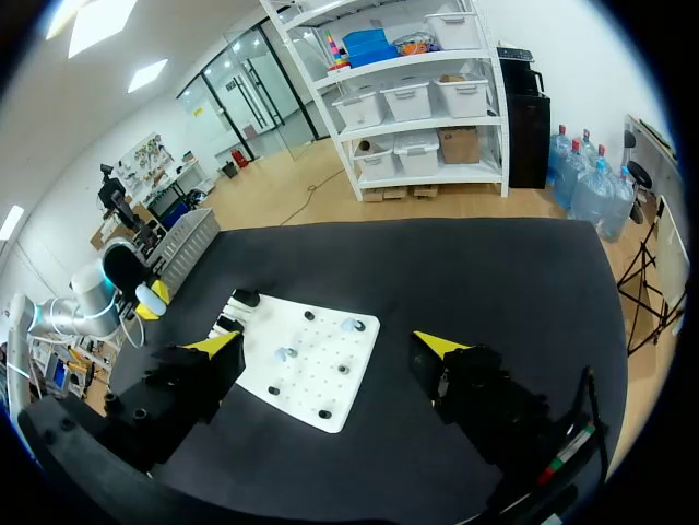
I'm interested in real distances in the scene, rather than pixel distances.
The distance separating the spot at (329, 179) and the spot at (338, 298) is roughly 2.10m.
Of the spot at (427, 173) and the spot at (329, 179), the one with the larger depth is the spot at (329, 179).
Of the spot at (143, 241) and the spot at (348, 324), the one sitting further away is the spot at (143, 241).
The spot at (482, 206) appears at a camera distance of 1.30m.
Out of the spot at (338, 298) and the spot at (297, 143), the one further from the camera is the spot at (297, 143).
